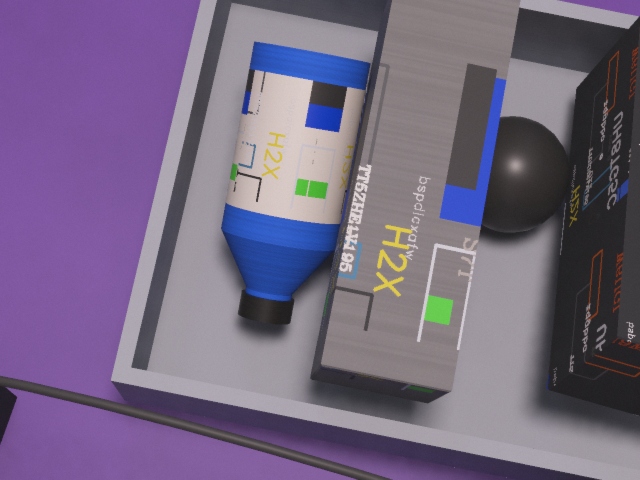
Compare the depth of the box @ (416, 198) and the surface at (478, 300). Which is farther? The surface at (478, 300)
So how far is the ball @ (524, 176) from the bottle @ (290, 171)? 0.132 m
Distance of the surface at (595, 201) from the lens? 0.751 m
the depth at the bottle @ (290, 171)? 0.746 m
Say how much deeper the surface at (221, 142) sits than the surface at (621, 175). 0.116 m
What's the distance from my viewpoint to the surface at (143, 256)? 0.749 m
